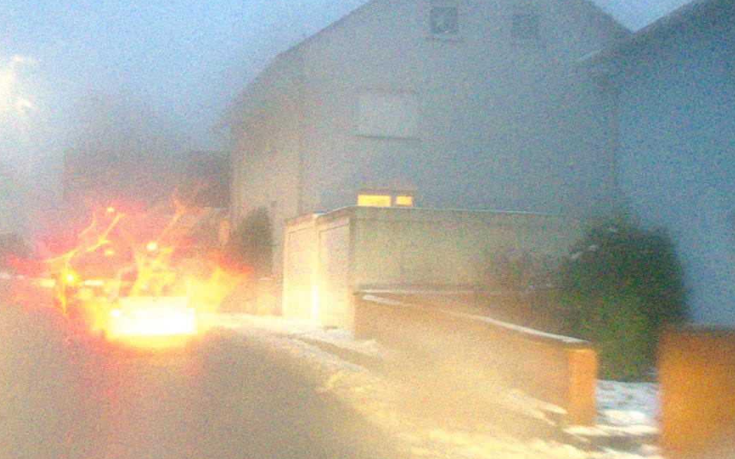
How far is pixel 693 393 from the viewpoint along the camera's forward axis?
858cm

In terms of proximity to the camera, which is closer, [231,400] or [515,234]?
[231,400]

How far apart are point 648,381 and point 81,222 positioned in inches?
2456

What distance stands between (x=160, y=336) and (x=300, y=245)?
9.55m

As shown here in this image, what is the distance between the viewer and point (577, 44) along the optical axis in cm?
3399

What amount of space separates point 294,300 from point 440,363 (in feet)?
42.7

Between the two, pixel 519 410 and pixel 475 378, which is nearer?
pixel 519 410

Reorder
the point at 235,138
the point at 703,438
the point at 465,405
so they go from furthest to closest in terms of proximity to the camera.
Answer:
the point at 235,138 > the point at 465,405 > the point at 703,438

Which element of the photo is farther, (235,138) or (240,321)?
(235,138)

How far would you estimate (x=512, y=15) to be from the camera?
3342 cm

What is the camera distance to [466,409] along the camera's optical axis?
11008 mm

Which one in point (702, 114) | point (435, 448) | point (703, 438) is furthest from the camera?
point (702, 114)

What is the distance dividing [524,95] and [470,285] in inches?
430

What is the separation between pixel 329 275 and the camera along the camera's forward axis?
25221mm

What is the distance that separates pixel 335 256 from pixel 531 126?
35.6 feet

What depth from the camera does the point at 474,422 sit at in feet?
33.7

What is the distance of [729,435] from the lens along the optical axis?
8639 mm

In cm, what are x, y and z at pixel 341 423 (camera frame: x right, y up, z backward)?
(-25, -178, -1090)

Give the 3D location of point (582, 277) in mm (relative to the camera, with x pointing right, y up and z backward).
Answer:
(3030, -644, -16328)

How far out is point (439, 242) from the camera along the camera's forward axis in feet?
78.2

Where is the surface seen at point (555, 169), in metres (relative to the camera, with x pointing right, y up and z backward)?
(5.44, 1.67, -33.52)

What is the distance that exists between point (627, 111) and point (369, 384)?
44.5 ft

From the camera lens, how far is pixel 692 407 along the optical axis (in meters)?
8.63
